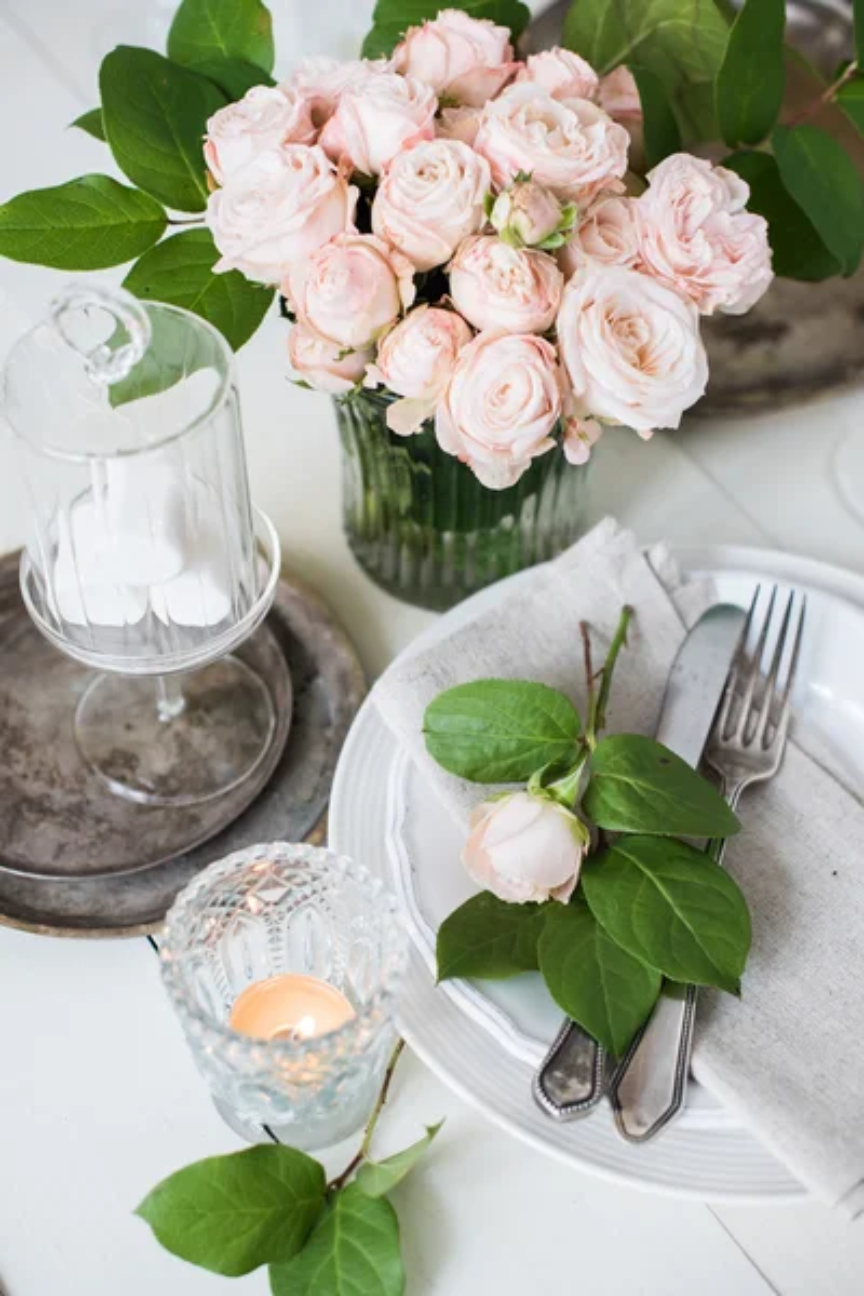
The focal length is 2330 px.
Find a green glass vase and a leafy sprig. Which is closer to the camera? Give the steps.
Green glass vase: at (446, 510), depth ≈ 81.6 cm
Leafy sprig: at (625, 867), depth ≈ 69.8 cm
Comparison: 69.8 < 81.6
Closer: leafy sprig
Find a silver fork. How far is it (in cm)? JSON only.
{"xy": [739, 770], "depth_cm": 75.6}
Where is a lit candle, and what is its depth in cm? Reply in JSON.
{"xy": [290, 1007], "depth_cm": 72.8}
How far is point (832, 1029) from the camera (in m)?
0.698
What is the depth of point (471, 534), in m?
0.829
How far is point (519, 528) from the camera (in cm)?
83.4
